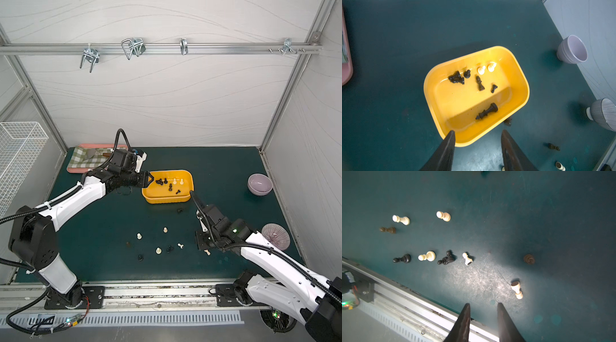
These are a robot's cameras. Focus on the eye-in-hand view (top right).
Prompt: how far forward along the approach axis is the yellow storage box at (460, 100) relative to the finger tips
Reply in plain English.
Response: Depth-wise, along the approach, the yellow storage box at (460, 100) lies in front of the fingers by 14.7 centimetres.

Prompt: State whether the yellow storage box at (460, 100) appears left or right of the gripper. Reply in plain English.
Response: The side of the gripper that the yellow storage box at (460, 100) is on is the left.

